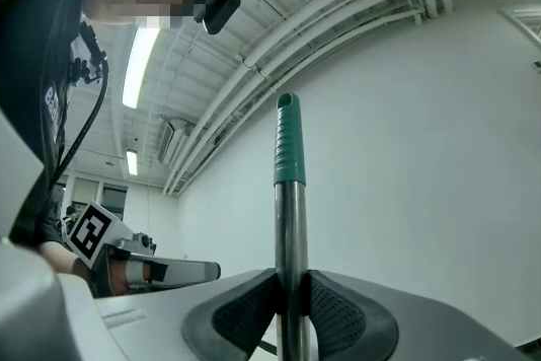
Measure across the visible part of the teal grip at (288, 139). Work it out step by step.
Real span ≈ 2.0 cm
Edges: (276, 139), (302, 139)
Apparent span = 302 - 276 = 26 px
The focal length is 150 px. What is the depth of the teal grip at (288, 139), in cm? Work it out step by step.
Distance = focal length × real span / apparent span = 150 × 2.0 / 26 = 11.5 cm
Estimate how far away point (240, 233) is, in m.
1.469
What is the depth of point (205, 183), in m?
2.384
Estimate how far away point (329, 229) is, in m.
0.875
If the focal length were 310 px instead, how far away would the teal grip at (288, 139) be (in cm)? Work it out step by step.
Distance = focal length × real span / apparent span = 310 × 2.0 / 26 = 23.8 cm
